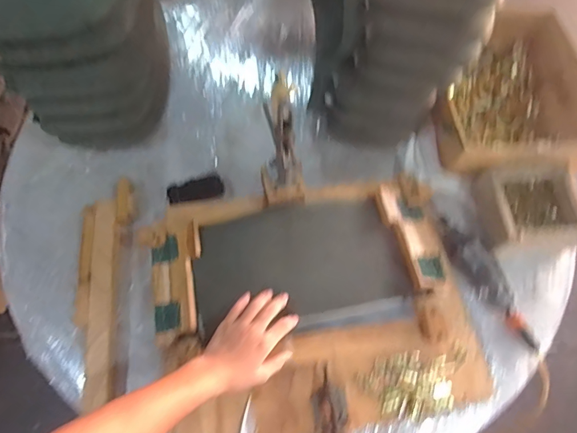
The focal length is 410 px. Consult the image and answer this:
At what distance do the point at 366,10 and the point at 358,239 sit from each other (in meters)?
0.380

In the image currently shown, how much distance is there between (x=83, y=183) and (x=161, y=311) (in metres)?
0.342

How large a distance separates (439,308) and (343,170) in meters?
0.362

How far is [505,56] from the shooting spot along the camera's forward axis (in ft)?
3.338

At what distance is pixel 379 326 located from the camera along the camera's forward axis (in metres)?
0.688

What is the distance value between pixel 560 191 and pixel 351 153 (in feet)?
1.382

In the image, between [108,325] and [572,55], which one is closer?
[108,325]

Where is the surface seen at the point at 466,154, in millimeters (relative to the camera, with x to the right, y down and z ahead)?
(347, -120, 802)

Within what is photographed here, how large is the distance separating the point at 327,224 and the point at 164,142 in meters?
0.402

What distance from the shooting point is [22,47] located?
2.114ft

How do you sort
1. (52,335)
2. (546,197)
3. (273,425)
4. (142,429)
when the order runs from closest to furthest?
(142,429), (273,425), (52,335), (546,197)

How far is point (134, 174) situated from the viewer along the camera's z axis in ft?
2.781

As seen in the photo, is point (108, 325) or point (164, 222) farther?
point (164, 222)

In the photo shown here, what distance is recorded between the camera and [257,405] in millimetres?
647

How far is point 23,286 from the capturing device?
75.5 centimetres

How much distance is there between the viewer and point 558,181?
2.709ft

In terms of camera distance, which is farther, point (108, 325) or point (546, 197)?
point (546, 197)

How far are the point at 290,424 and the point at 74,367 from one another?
0.376 metres

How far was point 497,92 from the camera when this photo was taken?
0.978 metres

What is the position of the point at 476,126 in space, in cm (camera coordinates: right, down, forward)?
(42.7, -20.2, 93.9)

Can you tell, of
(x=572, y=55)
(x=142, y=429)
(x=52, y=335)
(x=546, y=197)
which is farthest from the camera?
(x=572, y=55)

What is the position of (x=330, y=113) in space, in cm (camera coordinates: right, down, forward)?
(8.5, -20.9, 84.8)

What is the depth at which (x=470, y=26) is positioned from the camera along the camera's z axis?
63.4 centimetres
